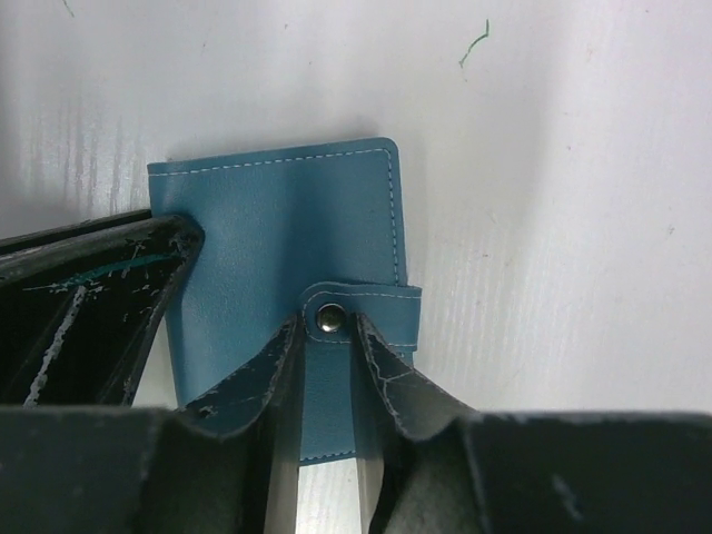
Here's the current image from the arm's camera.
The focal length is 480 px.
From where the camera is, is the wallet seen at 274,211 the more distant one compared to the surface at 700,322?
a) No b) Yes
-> a)
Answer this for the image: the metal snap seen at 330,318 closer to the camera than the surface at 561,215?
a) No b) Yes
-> b)
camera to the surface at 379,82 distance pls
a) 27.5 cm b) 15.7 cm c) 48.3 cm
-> b)
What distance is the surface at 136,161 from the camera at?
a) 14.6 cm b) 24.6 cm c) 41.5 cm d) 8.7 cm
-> a)
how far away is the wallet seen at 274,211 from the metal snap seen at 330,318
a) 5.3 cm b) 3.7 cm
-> b)
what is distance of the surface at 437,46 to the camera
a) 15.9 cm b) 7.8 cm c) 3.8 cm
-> a)
